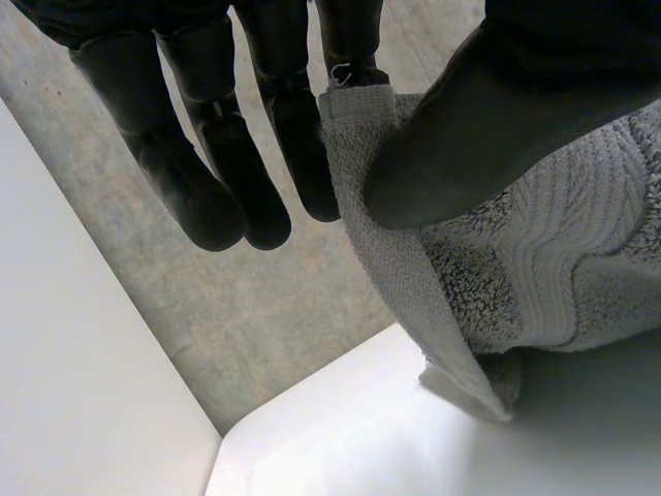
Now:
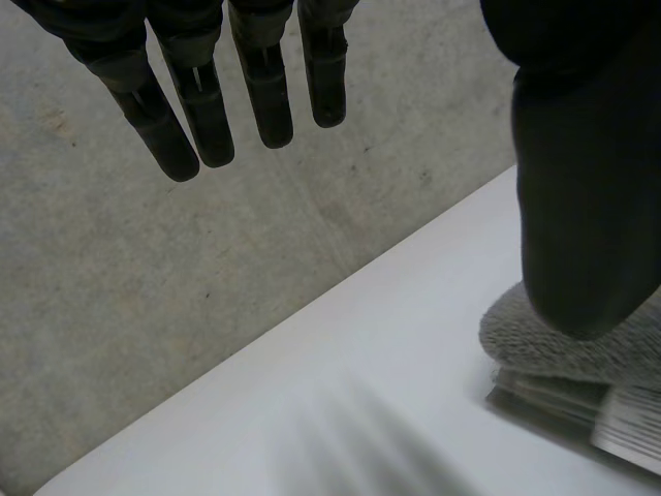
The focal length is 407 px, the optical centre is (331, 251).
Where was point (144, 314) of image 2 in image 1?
[326, 270]
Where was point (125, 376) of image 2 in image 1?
[308, 328]
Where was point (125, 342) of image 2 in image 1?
[309, 296]
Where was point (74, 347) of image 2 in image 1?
[267, 297]
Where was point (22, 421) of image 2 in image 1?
[223, 360]
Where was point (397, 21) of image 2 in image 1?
out of view
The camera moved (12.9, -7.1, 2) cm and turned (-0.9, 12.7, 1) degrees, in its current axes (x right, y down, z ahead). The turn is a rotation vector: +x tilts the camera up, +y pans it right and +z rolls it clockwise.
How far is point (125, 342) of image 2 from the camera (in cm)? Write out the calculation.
Same point in image 1: (309, 296)
Lens distortion: small
With the camera's turn undone = (309, 296) rotated by (0.9, -12.7, -1) degrees = (217, 292)
Disparity in x = 217 - 125 = 92 px
Pixels from centre = 217 - 331 = -114 px
Depth = (focal length × move right - pixels from centre × move ahead) / disparity = (407 × 12.9 - (-114) × 2) / 92 = (5250.3 - (-228)) / 92 = 5478.3 / 92 = 59.5 cm
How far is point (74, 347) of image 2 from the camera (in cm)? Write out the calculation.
Same point in image 1: (267, 297)
Lens distortion: small
With the camera's turn undone = (267, 297) rotated by (0.9, -12.7, -1) degrees = (171, 295)
Disparity in x = 171 - 74 = 97 px
Pixels from centre = 171 - 331 = -160 px
Depth = (focal length × move right - pixels from centre × move ahead) / disparity = (407 × 12.9 - (-160) × 2) / 97 = (5250.3 - (-320)) / 97 = 5570.3 / 97 = 57.4 cm
